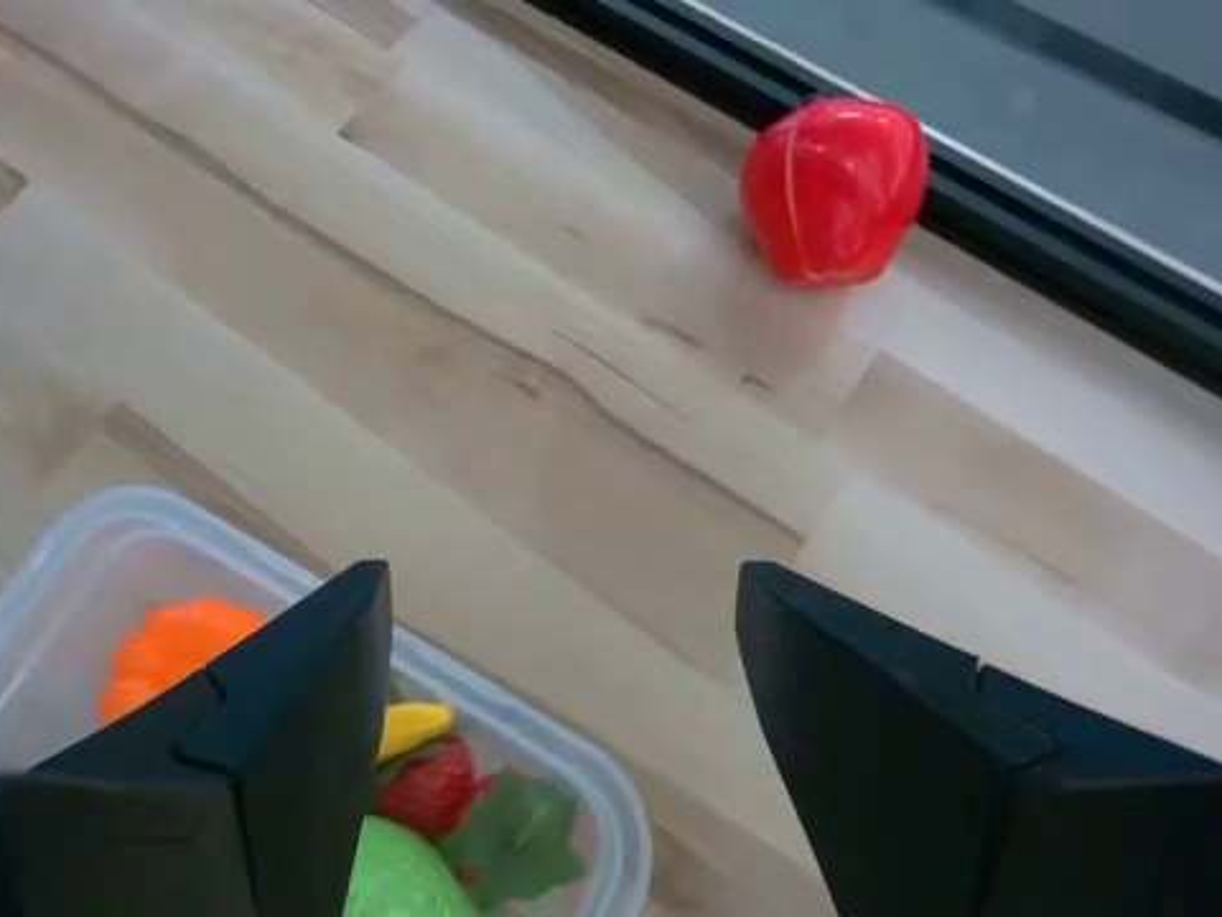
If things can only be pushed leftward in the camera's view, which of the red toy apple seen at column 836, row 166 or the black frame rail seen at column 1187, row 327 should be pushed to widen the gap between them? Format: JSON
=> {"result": "the red toy apple"}
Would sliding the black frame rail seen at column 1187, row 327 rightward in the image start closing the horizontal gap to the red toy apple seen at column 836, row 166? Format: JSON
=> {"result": "no"}
